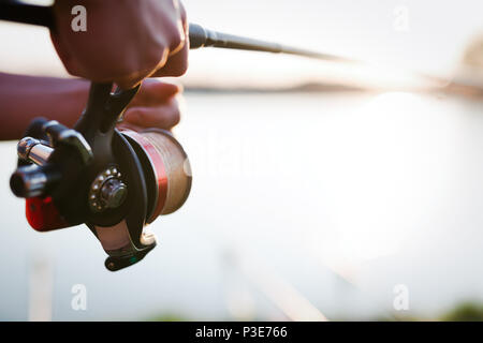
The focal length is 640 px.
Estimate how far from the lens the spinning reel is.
0.42 m
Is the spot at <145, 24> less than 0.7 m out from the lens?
yes
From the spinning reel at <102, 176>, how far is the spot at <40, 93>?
0.25 m
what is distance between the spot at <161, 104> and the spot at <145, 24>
0.26 m
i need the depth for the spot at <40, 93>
0.63 m
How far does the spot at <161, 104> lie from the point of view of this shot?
0.62 m
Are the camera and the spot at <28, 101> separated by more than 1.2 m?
no
